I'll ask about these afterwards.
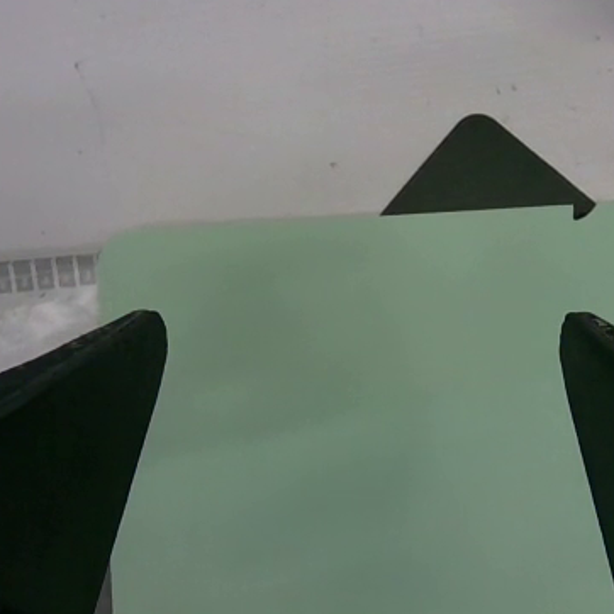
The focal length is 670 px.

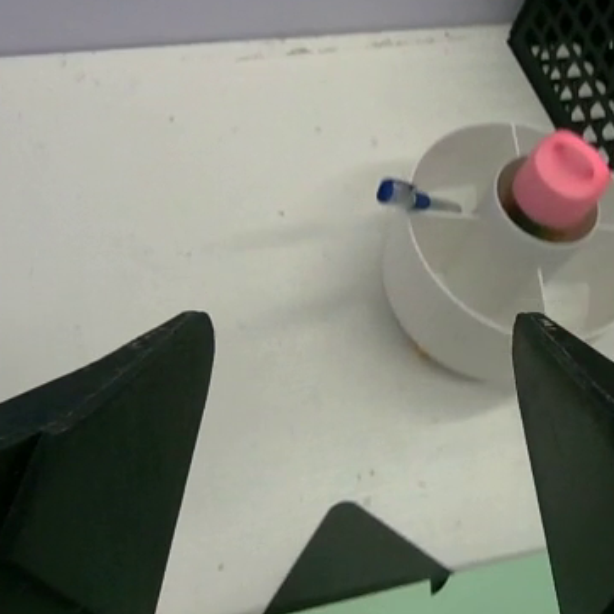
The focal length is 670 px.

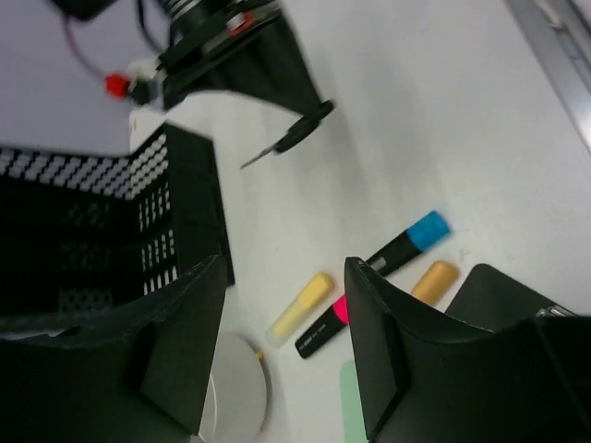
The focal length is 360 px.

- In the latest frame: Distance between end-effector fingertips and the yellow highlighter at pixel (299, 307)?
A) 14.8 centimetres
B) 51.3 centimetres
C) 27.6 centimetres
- C
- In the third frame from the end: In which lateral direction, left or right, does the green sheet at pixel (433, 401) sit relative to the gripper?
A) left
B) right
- B
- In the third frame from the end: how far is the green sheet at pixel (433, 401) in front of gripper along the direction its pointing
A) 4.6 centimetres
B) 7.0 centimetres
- A
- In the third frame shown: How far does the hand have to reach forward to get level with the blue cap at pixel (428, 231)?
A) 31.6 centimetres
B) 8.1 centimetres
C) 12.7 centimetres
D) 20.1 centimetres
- C
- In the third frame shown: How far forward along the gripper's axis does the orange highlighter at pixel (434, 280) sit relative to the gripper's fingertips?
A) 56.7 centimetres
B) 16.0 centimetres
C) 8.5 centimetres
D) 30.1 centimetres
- C
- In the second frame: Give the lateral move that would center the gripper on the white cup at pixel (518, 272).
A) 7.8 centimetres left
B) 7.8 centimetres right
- B
